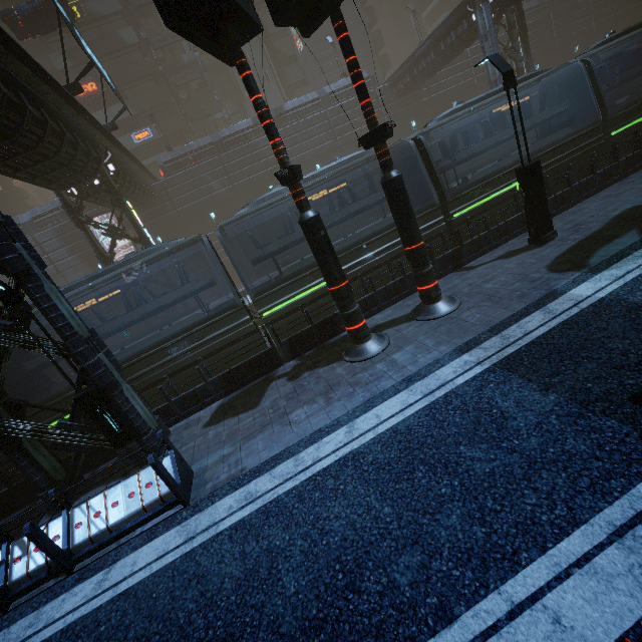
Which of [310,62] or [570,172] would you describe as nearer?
[570,172]

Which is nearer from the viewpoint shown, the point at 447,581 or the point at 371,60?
the point at 447,581

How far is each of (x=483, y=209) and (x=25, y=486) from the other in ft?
58.8

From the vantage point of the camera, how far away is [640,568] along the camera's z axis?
2.94 m

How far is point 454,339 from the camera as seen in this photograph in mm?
7566

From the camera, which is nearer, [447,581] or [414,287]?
[447,581]

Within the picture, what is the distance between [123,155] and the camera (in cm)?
2161

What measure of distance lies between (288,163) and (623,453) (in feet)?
25.2

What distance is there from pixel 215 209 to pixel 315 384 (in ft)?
95.5

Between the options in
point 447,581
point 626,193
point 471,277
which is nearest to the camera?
point 447,581

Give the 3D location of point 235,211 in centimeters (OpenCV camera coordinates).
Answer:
(-878, -1124, 3284)

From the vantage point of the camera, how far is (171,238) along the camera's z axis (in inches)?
1252

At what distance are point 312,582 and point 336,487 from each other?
1.36 metres

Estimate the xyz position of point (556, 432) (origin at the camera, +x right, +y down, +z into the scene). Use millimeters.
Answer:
(3258, 1549, 4445)

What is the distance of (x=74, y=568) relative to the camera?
6055 mm

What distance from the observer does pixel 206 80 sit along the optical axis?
4147cm

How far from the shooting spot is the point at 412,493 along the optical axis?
14.9 ft

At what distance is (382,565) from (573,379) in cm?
404

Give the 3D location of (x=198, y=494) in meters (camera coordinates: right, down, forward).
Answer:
(-2.50, 3.51, 6.52)

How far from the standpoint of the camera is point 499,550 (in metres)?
3.52

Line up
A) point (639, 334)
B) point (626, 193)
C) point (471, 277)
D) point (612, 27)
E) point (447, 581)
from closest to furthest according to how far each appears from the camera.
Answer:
point (447, 581)
point (639, 334)
point (471, 277)
point (626, 193)
point (612, 27)

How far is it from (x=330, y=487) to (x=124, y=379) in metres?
6.46

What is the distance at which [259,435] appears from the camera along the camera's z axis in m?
7.45
